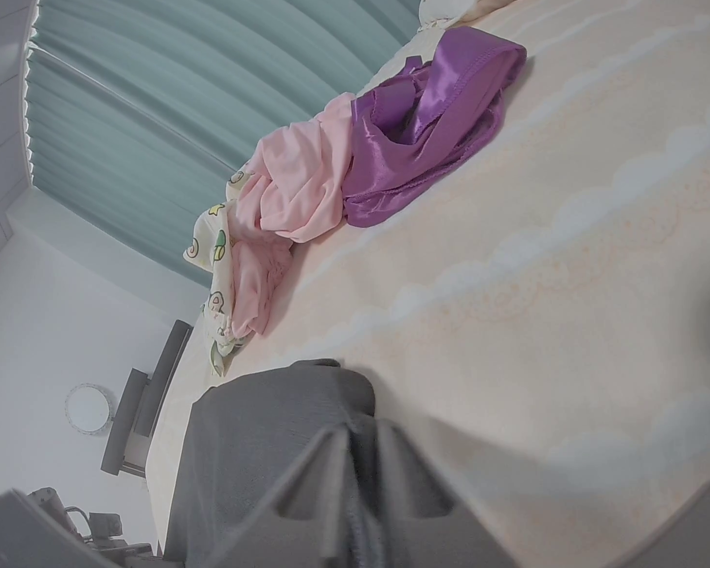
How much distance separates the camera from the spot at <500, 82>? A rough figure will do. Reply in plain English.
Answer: The distance from the camera to the spot at <500, 82> is 12 centimeters.
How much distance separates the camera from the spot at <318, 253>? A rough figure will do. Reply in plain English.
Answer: The distance from the camera to the spot at <318, 253> is 25 centimeters.
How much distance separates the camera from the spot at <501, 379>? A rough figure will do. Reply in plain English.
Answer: The distance from the camera to the spot at <501, 379> is 7 centimeters.
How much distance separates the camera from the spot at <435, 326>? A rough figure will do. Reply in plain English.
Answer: The distance from the camera to the spot at <435, 326> is 10 centimeters.
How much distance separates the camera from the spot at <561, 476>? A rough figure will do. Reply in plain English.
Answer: The distance from the camera to the spot at <561, 476> is 4 centimeters.
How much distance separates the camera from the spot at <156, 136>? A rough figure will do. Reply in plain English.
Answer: The distance from the camera to the spot at <156, 136> is 128 centimeters.
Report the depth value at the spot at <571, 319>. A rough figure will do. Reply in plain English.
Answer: Measured from the camera, the spot at <571, 319> is 6 centimeters away.
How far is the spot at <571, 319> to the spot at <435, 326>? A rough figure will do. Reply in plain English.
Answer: The distance separating the spot at <571, 319> and the spot at <435, 326> is roughly 5 centimeters.
